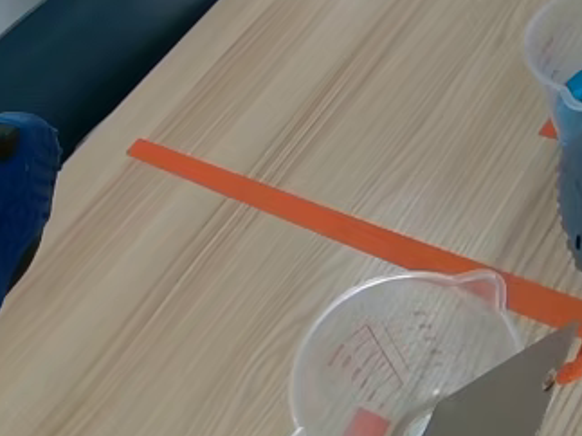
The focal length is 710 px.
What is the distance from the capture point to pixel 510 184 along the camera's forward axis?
0.42 metres

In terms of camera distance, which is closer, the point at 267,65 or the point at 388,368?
the point at 388,368

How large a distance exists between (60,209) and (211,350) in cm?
22.6

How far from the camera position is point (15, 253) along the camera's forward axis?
4.24 inches

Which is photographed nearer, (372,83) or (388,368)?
(388,368)

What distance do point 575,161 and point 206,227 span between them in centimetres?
40.2

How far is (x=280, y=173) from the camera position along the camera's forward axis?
1.666 feet

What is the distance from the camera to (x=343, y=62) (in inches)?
22.11

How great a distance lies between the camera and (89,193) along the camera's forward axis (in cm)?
58.3

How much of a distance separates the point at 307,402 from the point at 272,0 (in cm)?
46.2

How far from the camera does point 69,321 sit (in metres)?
0.50

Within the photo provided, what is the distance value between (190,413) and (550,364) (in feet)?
0.80

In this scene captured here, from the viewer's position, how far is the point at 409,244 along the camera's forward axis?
42.6 centimetres

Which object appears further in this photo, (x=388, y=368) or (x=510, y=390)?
(x=388, y=368)

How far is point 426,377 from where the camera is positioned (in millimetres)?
351

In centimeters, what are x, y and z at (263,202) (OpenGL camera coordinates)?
(-1.9, 1.1, -49.5)

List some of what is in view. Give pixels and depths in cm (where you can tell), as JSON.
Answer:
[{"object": "grey metal strip", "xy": [489, 415], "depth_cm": 25.8}, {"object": "clear beaker", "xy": [408, 415]}]

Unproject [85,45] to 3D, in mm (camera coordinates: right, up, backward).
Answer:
(-208, 174, -694)
